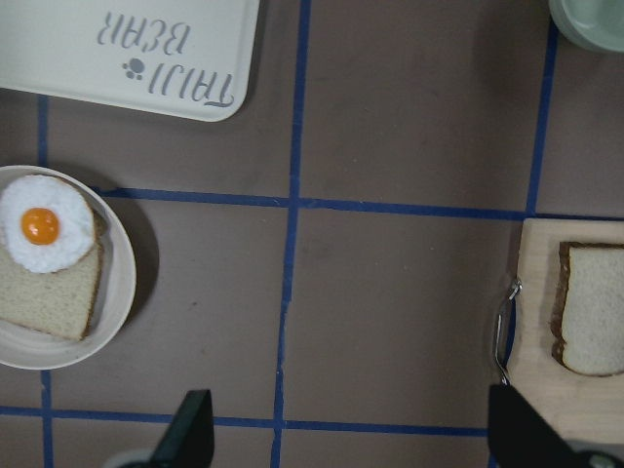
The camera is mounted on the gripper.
Q: how much to nudge the hand left or right for the bread seen at 588,314
Use cm. Just the number. Use signs: + is left.
A: -25.7
Q: how much to nudge the hand left or right for the plate seen at 26,348
Use cm. Just the number. Positive means left.
A: 30.1
Q: The plate seen at 26,348: still ahead of the fingertips after they advance 10 centimetres in the direction they face? True or false?
A: True.
